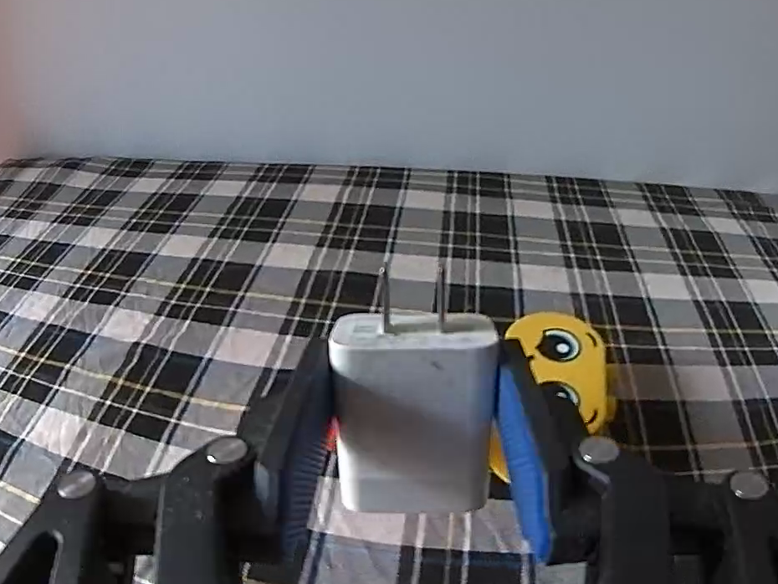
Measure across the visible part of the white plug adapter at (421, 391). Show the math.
True size ≈ 3.4 cm
Edge pixels: (335, 388), (494, 395)
Size in pixels = √((494 - 335)² + (395 - 388)²) = 159 px
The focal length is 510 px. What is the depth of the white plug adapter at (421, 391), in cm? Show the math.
Depth = focal length · true size / size in pixels = 510 · 3.4 / 159 = 10.9 cm
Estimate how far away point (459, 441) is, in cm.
10.8
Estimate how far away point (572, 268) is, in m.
0.26
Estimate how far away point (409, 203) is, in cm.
31.9
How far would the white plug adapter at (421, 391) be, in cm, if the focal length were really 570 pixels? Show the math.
Depth = focal length · true size / size in pixels = 570 · 3.4 / 159 = 12.2 cm
